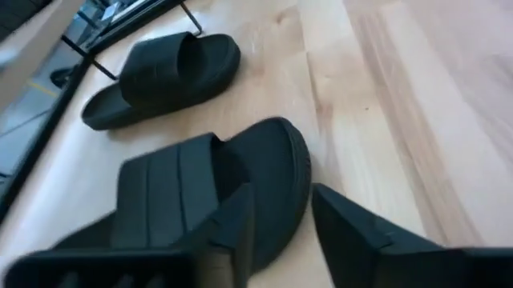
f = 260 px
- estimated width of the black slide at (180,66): 95 mm
